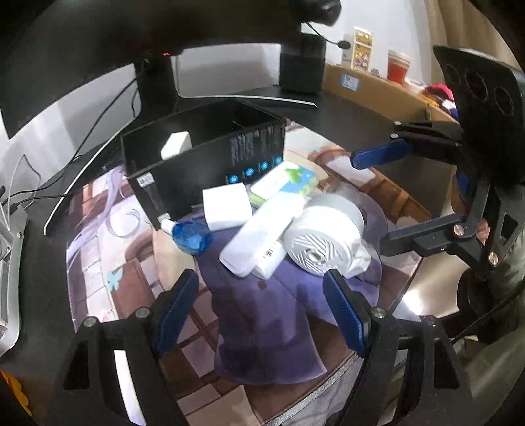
Input: Suppose a calibration error shifted a marker from the blue bottle near column 188, row 236 to the green-blue packet near column 283, row 180. In which direction is the shift, right or left? Format: JSON
Output: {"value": "right"}
Input: To decrease the gap between the green-blue packet near column 283, row 180 and the blue bottle near column 188, row 236 by moving only the green-blue packet near column 283, row 180, do I sweep it right or left in the image? Format: JSON
Output: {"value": "left"}
